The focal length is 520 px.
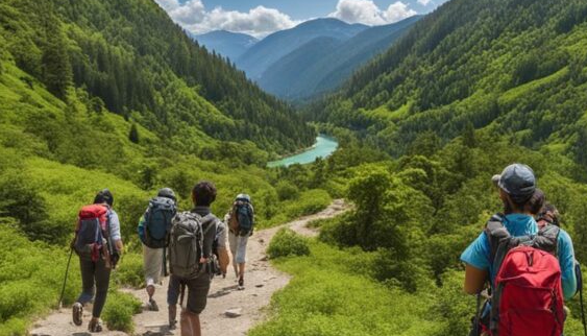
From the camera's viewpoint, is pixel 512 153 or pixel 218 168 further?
pixel 218 168

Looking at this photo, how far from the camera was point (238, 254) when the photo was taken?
58.6 feet

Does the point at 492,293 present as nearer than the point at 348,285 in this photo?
Yes

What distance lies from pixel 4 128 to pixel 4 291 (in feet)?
143

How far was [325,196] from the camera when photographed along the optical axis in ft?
157

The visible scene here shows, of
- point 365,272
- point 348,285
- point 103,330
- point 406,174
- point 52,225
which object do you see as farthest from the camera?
point 406,174

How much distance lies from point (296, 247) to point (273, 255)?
116 cm

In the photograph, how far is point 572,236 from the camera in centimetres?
3142

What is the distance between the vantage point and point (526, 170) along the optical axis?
501 cm

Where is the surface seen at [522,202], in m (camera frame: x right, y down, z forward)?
(2.31, 0.34, 4.90)

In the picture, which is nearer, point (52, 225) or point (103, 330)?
point (103, 330)

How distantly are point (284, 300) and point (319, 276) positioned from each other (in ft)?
14.3

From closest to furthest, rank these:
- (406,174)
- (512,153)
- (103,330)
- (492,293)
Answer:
(492,293) < (103,330) < (406,174) < (512,153)

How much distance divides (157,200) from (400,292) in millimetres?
10483

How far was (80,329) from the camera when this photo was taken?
12.0m

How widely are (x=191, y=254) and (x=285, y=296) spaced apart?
21.9 feet

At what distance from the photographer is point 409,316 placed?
14.5 m

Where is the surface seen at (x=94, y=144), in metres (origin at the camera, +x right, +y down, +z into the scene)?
(-23.61, -2.59, 68.42)

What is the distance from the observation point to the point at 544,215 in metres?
4.95

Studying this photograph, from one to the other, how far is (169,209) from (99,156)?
55128 millimetres

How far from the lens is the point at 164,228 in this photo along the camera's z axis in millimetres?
12915

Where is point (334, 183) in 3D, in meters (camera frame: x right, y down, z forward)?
(4.56, 1.68, 55.92)

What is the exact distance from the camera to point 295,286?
16.8 meters
